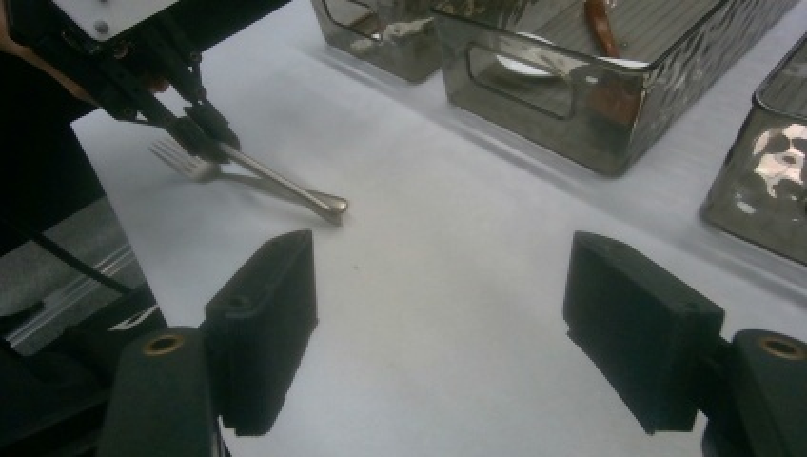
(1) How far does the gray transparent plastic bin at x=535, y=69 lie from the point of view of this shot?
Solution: roughly 31.4 centimeters
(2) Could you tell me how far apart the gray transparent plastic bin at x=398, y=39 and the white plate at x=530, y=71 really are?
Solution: roughly 10.7 centimeters
